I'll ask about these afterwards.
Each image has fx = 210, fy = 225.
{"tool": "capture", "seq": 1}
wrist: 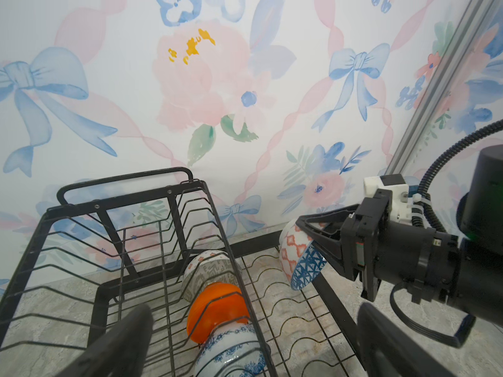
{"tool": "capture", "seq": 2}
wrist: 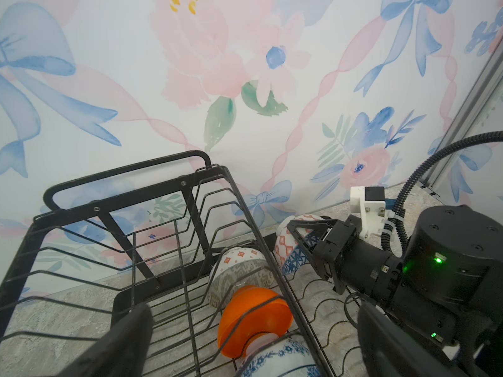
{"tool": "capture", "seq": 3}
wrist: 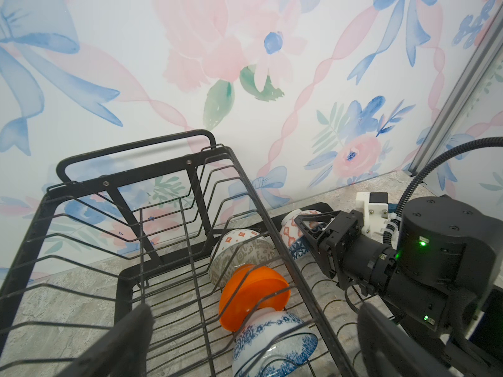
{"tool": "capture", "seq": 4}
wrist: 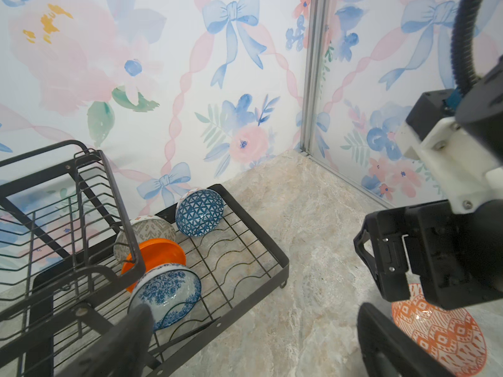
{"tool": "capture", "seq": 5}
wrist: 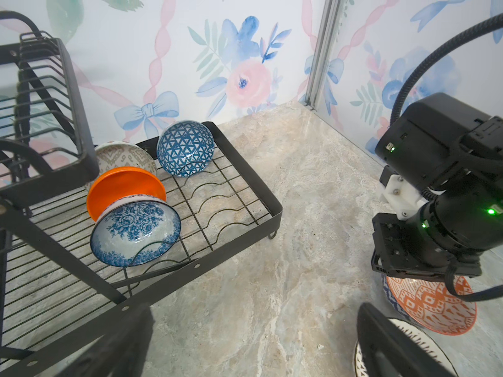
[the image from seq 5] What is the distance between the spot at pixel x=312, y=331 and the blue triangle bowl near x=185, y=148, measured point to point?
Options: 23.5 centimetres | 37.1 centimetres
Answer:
37.1 centimetres
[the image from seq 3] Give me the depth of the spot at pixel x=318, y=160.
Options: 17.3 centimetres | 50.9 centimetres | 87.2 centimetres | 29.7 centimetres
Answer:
50.9 centimetres
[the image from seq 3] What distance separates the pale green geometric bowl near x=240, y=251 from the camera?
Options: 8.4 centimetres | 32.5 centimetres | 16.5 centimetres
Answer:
32.5 centimetres
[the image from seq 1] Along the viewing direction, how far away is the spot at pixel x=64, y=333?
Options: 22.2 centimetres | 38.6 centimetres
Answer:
38.6 centimetres
